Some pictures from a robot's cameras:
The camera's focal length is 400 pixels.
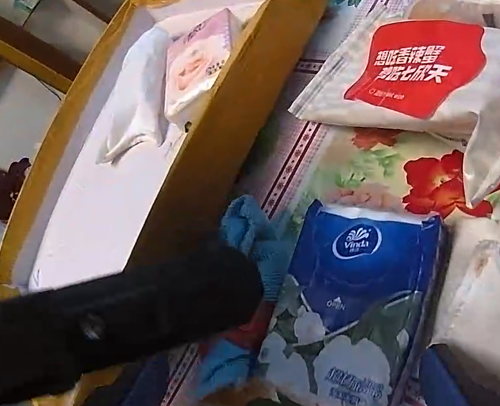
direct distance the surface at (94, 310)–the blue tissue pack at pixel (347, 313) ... 3.4 in
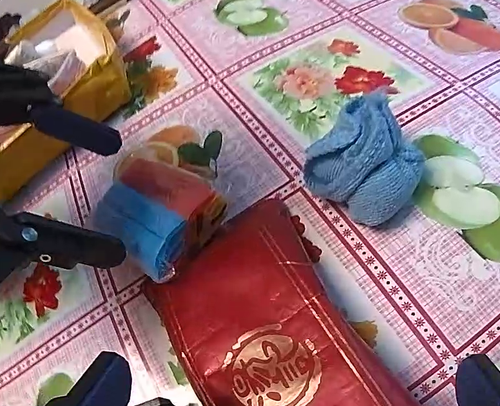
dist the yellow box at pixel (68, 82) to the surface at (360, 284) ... 9.5 in
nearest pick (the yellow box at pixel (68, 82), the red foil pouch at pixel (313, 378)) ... The red foil pouch
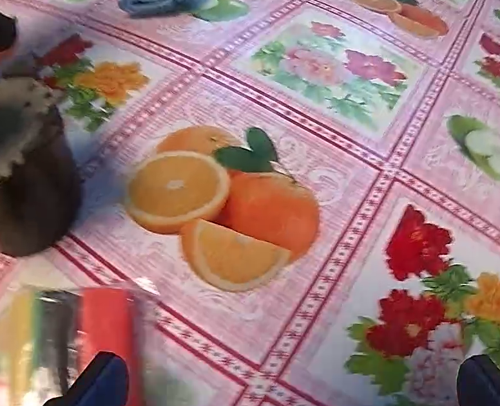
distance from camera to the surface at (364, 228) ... 6.9 in
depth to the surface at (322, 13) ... 10.8 in
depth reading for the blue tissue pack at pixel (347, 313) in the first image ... 4.9 in
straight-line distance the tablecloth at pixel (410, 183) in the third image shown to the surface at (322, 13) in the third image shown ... 6.4 in
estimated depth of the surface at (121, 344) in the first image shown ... 2.8 in
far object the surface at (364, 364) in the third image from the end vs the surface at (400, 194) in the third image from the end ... The surface at (400, 194) in the third image from the end
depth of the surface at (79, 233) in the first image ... 12.0 in
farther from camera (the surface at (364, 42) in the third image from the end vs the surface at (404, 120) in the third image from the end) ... The surface at (364, 42) in the third image from the end
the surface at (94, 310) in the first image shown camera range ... 2.7 in
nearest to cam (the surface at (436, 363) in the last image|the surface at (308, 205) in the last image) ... The surface at (436, 363) in the last image
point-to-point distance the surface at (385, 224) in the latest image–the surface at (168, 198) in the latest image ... 4.0 in
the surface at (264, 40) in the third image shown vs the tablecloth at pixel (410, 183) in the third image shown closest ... The tablecloth at pixel (410, 183) in the third image shown
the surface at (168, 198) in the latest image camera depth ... 7.0 in
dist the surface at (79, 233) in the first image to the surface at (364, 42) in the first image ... 10.0 in
